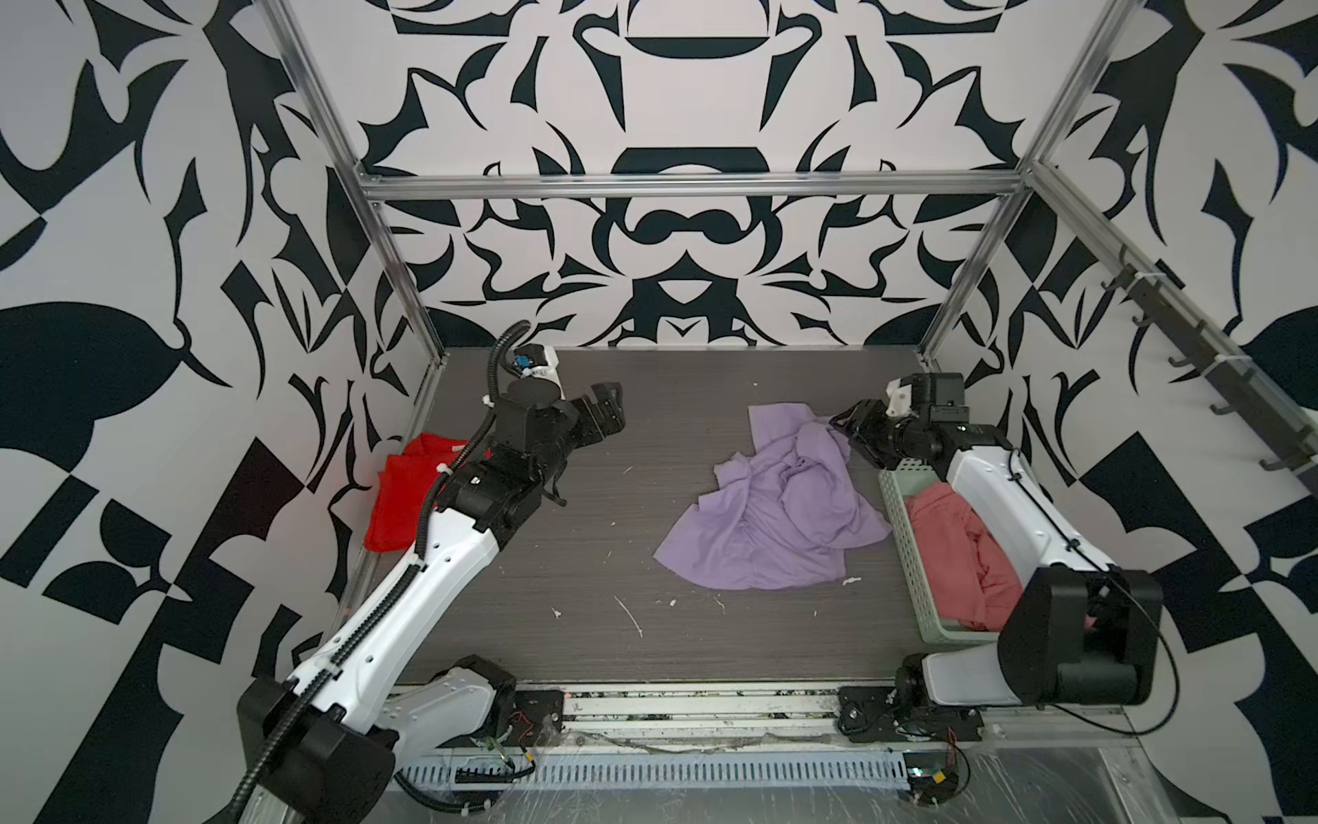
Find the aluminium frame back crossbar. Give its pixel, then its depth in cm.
(377, 189), 95.3 cm
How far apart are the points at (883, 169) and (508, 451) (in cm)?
84.6
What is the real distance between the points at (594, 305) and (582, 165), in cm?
31.3
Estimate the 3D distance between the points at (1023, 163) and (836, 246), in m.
0.336
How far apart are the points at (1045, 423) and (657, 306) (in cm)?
77.4
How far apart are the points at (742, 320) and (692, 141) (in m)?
0.438
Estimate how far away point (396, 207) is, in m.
1.012
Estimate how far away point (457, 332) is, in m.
1.244
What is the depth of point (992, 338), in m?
1.053
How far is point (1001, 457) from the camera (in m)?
0.576
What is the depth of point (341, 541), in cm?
92.1
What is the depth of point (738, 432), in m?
1.083
